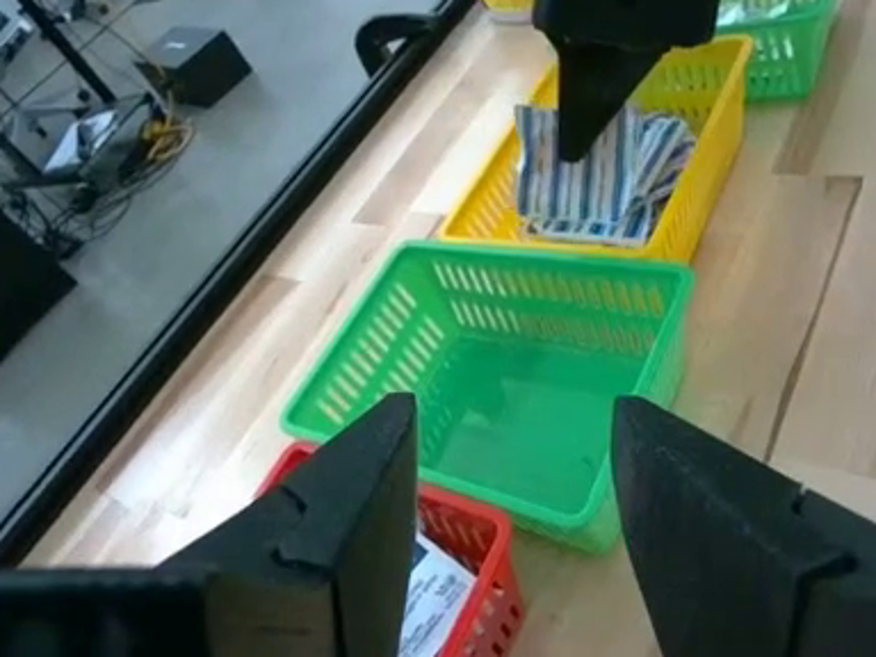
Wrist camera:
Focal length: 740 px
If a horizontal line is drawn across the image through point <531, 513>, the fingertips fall above it.
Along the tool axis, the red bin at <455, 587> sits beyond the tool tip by 4.1 in.
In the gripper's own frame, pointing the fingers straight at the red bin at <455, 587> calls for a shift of 0.3 in left and 4.8 in down.
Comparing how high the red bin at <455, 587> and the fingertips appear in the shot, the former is lower.
